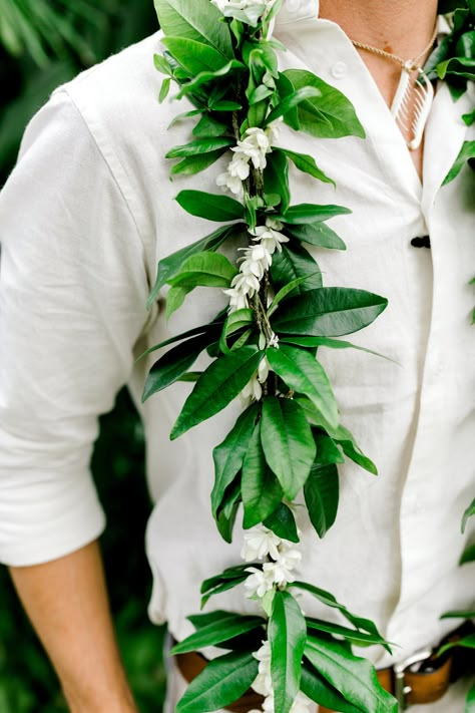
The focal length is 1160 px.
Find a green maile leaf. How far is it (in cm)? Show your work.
Position in the image: (329, 312)
Opposite edges: (273, 320), (387, 304)
Span in the image = √((387 − 273)² + (320 − 304)²) = 115 px
Actual span ≈ 8.2 cm
Distance from the camera = focal length × actual span / span in the image = 1160 × 8.2 / 115 = 82.7 cm
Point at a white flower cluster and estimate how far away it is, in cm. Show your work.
Position in the image: (256, 263)
Opposite edges: (231, 311), (277, 221)
Span in the image = √((277 − 231)² + (311 − 221)²) = 101 px
Actual span ≈ 7.2 cm
Distance from the camera = focal length × actual span / span in the image = 1160 × 7.2 / 101 = 82.7 cm
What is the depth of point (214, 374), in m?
0.821
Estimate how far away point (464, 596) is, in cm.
101.8
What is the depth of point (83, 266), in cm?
90.7
